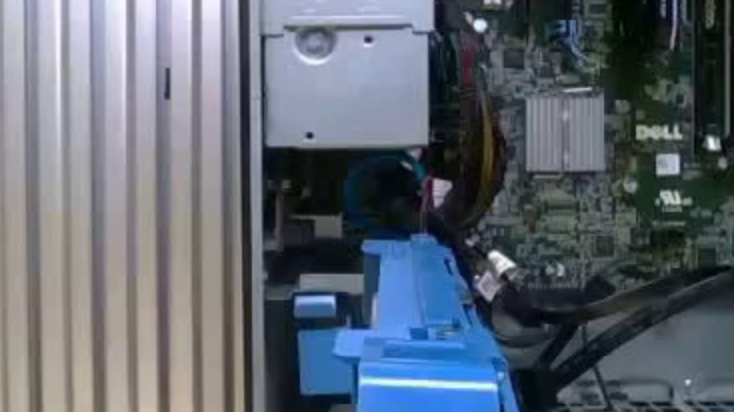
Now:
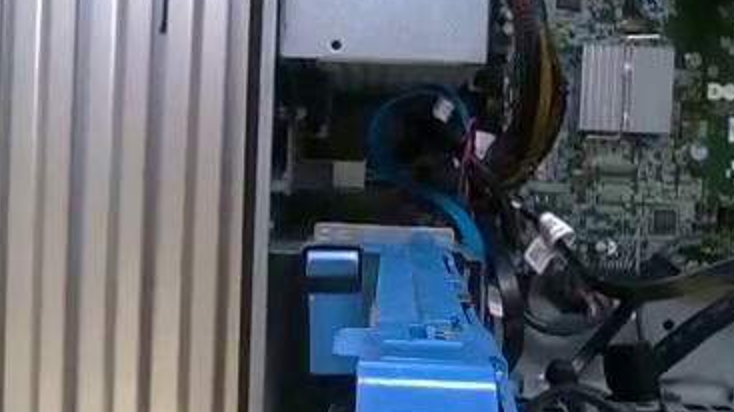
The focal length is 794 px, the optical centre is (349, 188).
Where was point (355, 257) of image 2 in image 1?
[333, 300]
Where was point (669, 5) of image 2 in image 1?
[599, 60]
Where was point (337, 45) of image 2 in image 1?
[310, 135]
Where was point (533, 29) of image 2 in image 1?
[476, 98]
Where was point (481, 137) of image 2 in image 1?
[439, 185]
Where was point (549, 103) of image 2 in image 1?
[492, 158]
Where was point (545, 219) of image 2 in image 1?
[491, 256]
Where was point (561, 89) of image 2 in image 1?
[500, 146]
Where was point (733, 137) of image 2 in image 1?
[659, 170]
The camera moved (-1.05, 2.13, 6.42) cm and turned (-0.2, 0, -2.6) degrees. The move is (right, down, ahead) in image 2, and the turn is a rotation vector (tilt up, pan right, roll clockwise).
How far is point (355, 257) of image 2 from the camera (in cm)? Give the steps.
In image 1: (333, 300)
Lens distortion: small
With the camera's turn undone = (333, 300) rotated by (0.2, 0, 2.6) degrees = (328, 296)
Parallax in y = 296 − 257 = 39 px
Pixels from centre = 296 − 188 = 108 px
Depth = (focal length × move down − pixels from centre × move ahead) / parallax = (794 × 2.13 − 108 × 6.42) / 39 = (1691.22 − 693.36) / 39 = 997.86 / 39 = 25.6 cm
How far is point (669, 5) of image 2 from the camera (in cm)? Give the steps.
In image 1: (599, 60)
Lens distortion: small
With the camera's turn undone = (599, 60) rotated by (0.2, 0, 2.6) degrees = (605, 69)
Parallax in x = 605 − 669 = -64 px
Pixels from centre = 605 − 349 = 256 px
Depth = (focal length × move right − pixels from centre × move ahead) / parallax = (794 × (-1.05) − 256 × 6.42) / (-64) = (-833.7 − 1643.52) / (-64) = -2477.22 / (-64) = 38.7 cm
